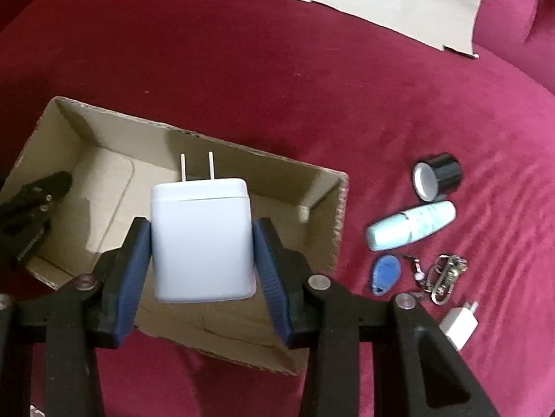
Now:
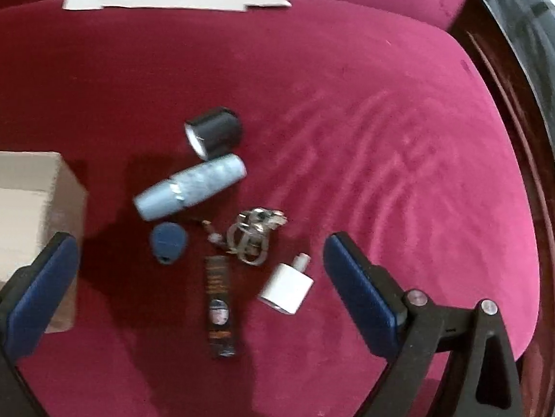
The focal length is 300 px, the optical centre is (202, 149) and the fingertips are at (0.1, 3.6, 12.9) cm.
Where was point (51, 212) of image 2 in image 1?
[337, 232]
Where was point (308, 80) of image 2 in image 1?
[491, 141]
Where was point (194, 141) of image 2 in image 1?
[419, 179]
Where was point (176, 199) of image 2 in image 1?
[408, 235]
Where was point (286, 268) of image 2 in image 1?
[465, 310]
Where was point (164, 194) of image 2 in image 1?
[398, 227]
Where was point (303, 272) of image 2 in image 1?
[474, 315]
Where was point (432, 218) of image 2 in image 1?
[539, 287]
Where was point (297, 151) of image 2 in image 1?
[480, 207]
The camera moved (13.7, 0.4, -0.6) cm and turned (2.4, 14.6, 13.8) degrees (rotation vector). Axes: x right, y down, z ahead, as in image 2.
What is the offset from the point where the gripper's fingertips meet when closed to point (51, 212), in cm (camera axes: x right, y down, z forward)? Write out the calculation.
Same point in image 1: (337, 232)
Lens distortion: too large to triangulate
Estimated depth ≈ 16.6 cm
Right of the camera ≈ -9.3 cm
Down from the camera ≈ 3.9 cm
From the fingertips = (right, down, depth) - fingertips = (-9.3, 3.9, 16.6) - (0.1, 3.6, 12.9) = (-9.4, 0.3, 3.7) cm
Between the fingers? no
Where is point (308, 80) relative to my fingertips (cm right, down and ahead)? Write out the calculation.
Same point in image 1: (491, 141)
Lens distortion: too large to triangulate
Estimated depth ≈ 30.1 cm
Right of the camera ≈ 11.4 cm
Down from the camera ≈ -7.3 cm
From the fingertips = (right, down, depth) - fingertips = (11.4, -7.3, 30.1) - (0.1, 3.6, 12.9) = (11.3, -10.9, 17.2) cm
Between the fingers? no
